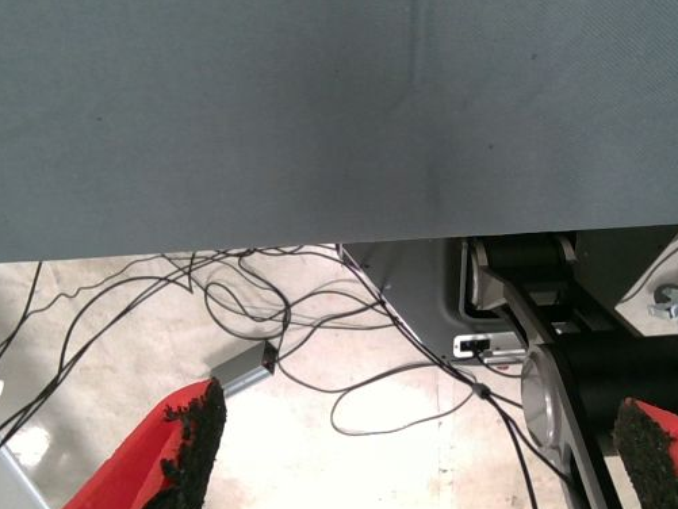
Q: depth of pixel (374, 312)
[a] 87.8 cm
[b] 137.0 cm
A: [b]
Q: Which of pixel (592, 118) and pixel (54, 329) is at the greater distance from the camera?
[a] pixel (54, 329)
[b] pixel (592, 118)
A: [a]
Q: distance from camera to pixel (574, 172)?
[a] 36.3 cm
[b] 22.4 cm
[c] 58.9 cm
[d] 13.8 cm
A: [b]
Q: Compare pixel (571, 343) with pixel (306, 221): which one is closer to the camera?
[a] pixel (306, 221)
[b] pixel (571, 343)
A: [a]
